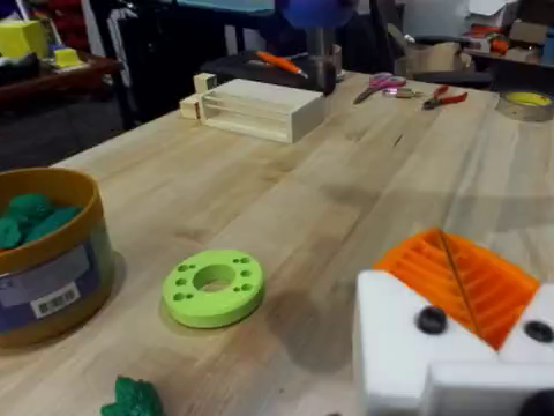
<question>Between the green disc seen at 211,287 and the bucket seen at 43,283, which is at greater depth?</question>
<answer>the green disc</answer>
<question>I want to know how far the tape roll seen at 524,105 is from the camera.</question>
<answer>0.777 metres</answer>
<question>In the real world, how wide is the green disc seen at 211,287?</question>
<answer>0.087 metres</answer>
